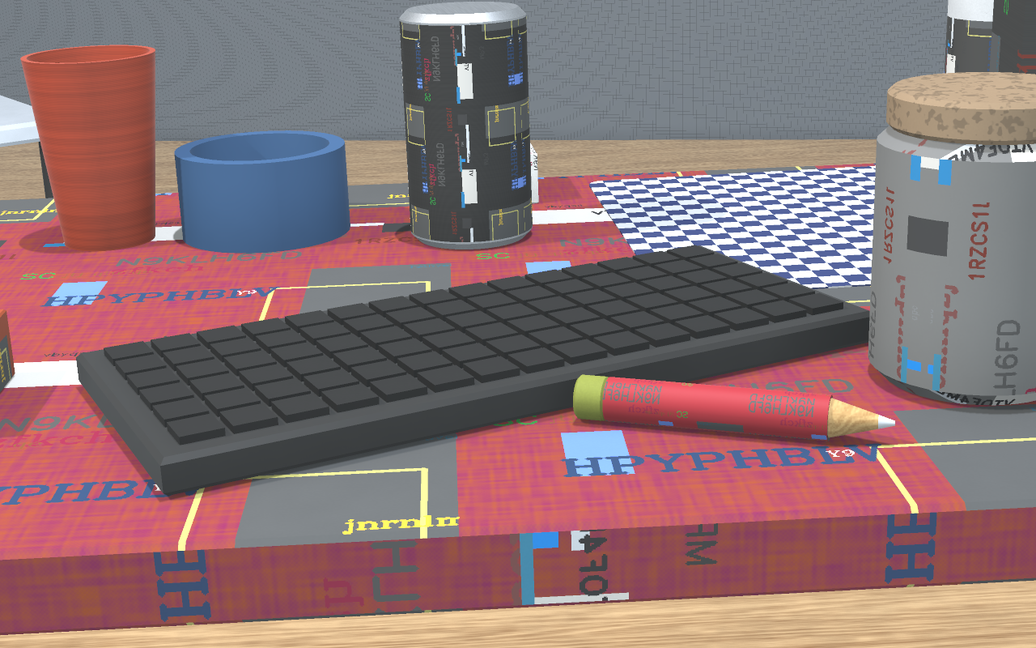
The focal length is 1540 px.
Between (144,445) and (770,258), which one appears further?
(770,258)

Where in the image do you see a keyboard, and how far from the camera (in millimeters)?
[446, 360], 588 millimeters

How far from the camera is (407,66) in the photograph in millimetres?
794

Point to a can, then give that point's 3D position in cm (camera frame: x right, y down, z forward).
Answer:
(467, 123), at (-2.6, -10.2, 78.6)

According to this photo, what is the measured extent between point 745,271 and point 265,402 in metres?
0.240

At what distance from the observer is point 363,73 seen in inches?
172.53

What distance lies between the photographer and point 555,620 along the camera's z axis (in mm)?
1722

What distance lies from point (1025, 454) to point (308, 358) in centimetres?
26.5

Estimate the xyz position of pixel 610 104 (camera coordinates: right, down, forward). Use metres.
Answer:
(0.259, -0.613, 4.302)

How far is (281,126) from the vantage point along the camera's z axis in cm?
446.8

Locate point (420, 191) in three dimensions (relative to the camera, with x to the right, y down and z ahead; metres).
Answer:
(-0.051, -0.069, 0.809)

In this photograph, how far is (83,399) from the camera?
0.611 meters

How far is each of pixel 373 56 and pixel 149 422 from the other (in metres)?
3.910

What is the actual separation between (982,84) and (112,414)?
34.6 cm

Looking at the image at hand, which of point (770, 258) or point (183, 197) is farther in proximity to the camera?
point (183, 197)

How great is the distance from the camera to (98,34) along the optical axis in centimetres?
446.5

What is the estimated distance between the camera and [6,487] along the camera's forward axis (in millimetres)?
530

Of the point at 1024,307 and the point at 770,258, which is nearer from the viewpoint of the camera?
the point at 1024,307

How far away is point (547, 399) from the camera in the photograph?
1.888ft
